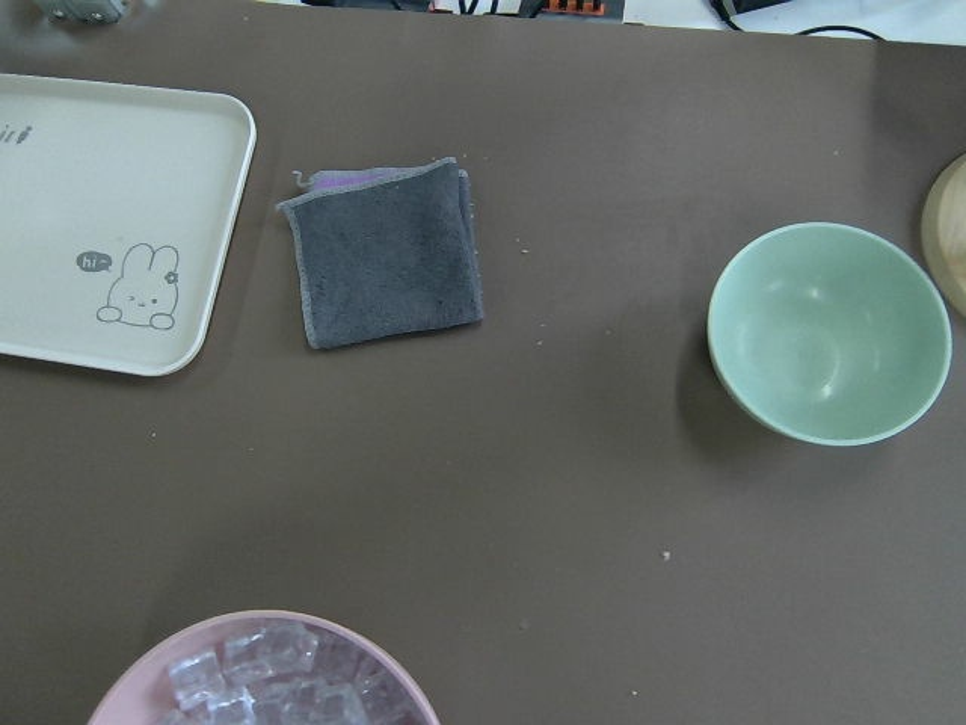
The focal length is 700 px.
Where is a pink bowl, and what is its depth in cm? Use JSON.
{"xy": [139, 698], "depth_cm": 36.8}
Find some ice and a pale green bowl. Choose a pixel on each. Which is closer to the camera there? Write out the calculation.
Ice: at (196, 675), depth ≈ 37.4 cm
Pale green bowl: at (830, 339), depth ≈ 44.3 cm
Comparison: 37.4 < 44.3
Closer: ice
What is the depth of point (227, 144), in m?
0.531
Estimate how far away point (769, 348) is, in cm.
44.6
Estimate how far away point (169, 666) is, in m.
0.371
